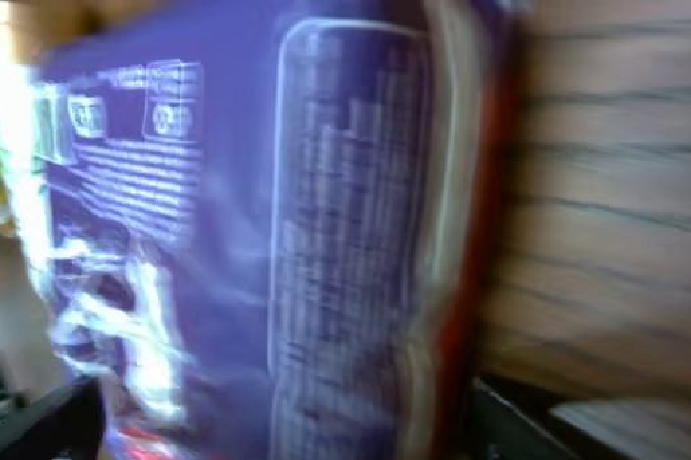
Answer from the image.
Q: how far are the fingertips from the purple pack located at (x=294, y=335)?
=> 15 mm.
